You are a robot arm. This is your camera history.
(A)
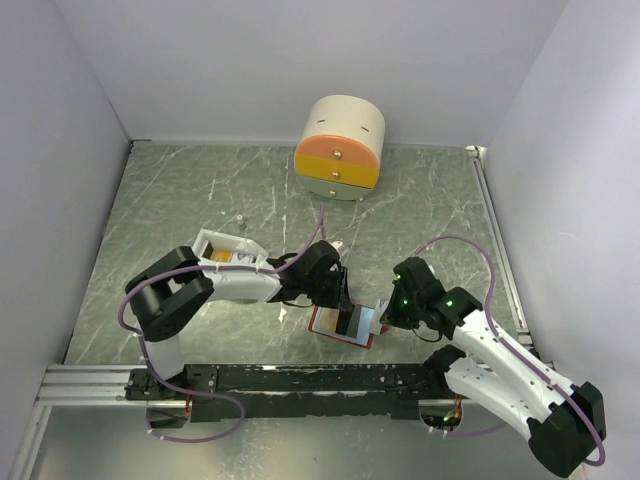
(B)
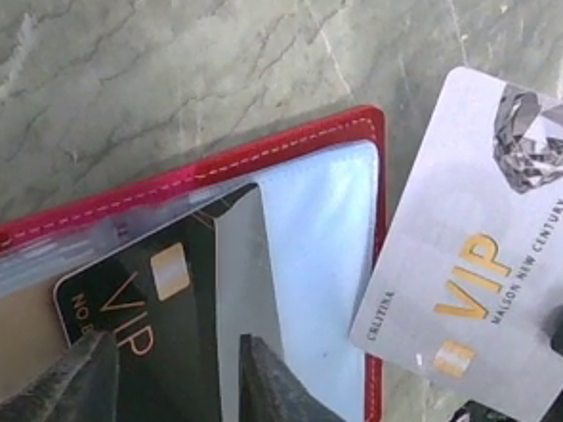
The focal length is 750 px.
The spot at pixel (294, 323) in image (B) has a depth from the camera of 19.2 cm.
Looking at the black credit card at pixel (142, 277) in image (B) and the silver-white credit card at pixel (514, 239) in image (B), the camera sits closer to the black credit card.
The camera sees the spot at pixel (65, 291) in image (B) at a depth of 14.0 cm.
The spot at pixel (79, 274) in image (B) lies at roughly 14.2 cm from the camera.
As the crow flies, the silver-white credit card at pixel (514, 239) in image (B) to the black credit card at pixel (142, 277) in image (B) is 8.5 cm.
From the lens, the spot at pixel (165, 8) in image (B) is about 15.3 cm away.
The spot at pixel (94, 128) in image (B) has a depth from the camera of 14.9 cm.
